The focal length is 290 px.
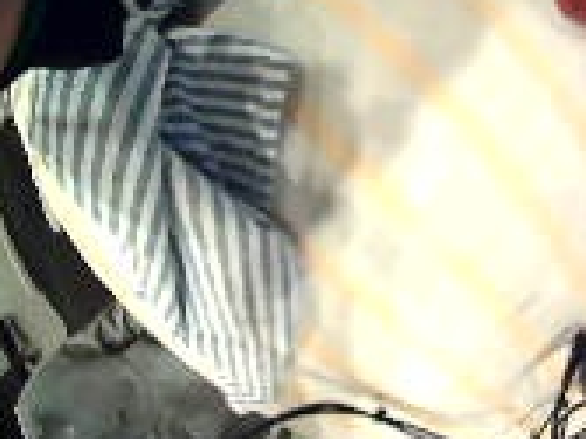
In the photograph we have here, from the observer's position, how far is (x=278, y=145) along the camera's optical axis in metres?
0.19

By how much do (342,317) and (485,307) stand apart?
11.1 cm

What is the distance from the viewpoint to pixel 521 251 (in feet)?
0.49

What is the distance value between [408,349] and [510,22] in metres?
0.25

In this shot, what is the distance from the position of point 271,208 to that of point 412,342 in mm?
149

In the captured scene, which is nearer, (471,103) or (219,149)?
(471,103)

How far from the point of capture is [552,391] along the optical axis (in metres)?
0.17

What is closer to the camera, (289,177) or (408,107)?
(408,107)

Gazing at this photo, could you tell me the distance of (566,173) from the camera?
0.414 feet

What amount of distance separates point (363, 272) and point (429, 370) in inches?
4.50

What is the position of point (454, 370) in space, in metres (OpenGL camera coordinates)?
(0.130, -0.134, -0.198)

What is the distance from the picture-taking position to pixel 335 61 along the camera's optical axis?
6.36 inches

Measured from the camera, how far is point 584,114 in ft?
0.36

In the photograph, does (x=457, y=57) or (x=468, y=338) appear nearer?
(x=457, y=57)

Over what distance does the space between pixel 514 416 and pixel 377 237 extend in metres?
0.27

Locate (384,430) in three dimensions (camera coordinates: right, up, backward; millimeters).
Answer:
(89, -248, -265)

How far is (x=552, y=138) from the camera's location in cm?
12.5

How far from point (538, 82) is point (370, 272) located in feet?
0.57

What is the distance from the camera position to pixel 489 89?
5.26 inches

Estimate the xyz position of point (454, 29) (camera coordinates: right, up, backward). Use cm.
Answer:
(9.2, 11.8, -13.0)

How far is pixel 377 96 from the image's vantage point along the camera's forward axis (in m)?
0.16
